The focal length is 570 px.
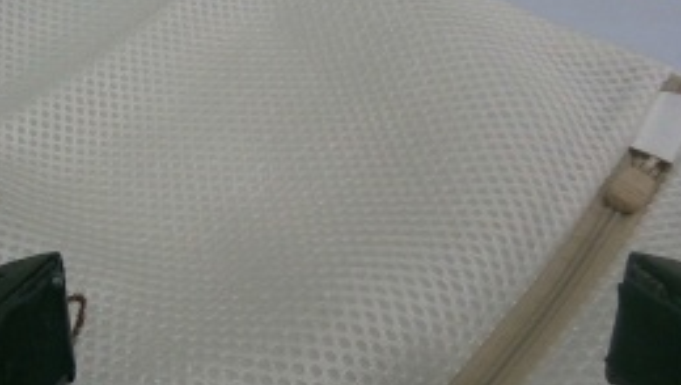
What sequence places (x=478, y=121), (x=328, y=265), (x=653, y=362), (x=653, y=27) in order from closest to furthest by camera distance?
(x=653, y=362)
(x=328, y=265)
(x=478, y=121)
(x=653, y=27)

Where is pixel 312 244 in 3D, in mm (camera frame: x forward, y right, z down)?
(160, -8, 15)

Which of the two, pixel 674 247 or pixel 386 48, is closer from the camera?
pixel 674 247

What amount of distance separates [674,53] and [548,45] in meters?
0.045

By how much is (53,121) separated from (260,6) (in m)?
0.086

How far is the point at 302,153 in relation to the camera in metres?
0.180

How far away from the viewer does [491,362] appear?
14.1 cm

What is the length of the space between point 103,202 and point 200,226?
3.2cm

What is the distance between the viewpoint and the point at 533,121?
18.5 centimetres

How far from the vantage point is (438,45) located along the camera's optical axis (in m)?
0.205

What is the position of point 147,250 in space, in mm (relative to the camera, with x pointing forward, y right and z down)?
(156, -54, 16)

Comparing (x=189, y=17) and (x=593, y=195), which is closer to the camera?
(x=593, y=195)

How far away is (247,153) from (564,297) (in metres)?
0.100

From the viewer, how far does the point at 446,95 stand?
0.634 ft

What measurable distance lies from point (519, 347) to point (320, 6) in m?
0.140

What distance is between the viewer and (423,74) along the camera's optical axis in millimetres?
199

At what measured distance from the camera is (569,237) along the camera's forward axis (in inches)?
6.46

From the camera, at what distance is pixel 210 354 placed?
5.30 inches

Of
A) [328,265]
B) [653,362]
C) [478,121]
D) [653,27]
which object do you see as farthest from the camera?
[653,27]

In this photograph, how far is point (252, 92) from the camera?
0.194 metres

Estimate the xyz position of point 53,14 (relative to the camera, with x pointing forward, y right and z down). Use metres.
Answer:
(0.211, -0.108, -0.067)

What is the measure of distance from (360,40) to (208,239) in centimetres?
9.4

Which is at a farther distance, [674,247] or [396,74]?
[396,74]
